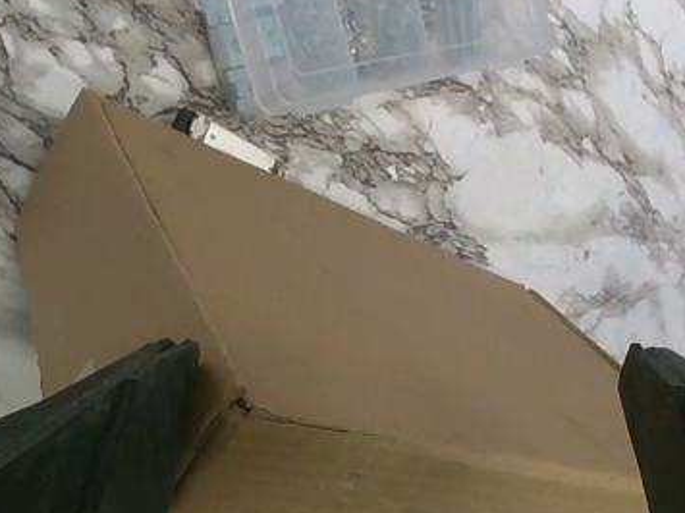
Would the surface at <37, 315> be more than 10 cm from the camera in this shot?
yes
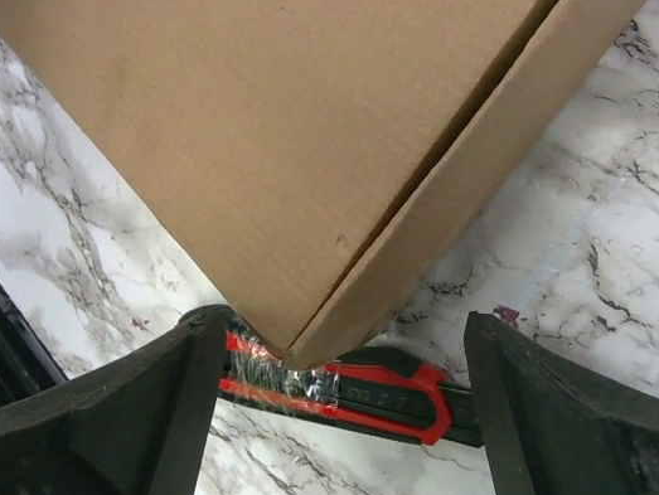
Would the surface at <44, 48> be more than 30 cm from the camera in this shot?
no
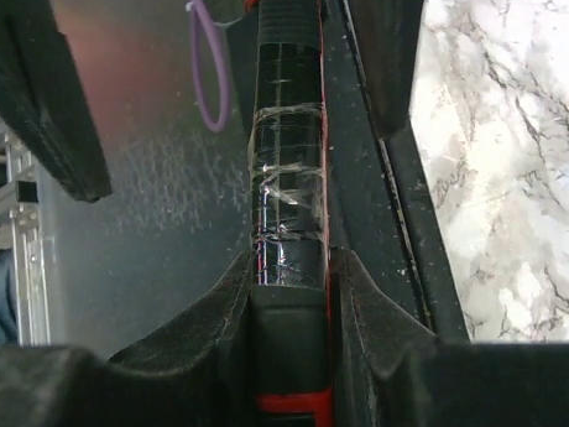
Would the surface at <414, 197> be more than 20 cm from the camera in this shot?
yes
